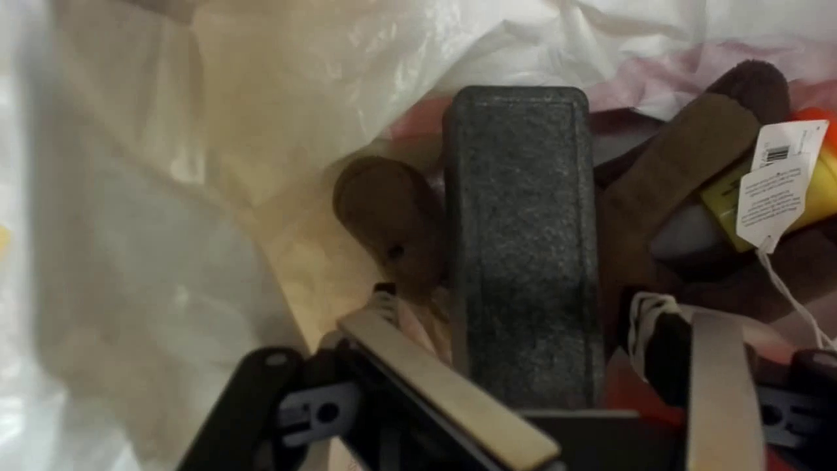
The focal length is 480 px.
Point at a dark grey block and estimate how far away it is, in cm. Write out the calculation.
Location: (518, 162)
Opposite edges: (453, 251), (596, 244)
Size in pixels = √((596 - 453)² + (251 - 244)²) = 143 px
Real size ≈ 4.5 cm
Depth = focal length · real size / size in pixels = 480 · 4.5 / 143 = 15.1 cm
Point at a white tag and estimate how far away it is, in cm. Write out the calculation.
Location: (774, 185)
Opposite edges: (762, 248), (778, 161)
Size in pixels = √((778 - 762)² + (248 - 161)²) = 88 px
Real size ≈ 3.3 cm
Depth = focal length · real size / size in pixels = 480 · 3.3 / 88 = 18.0 cm
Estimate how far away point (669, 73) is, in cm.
18.7
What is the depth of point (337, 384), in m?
0.11
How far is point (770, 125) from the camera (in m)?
0.17
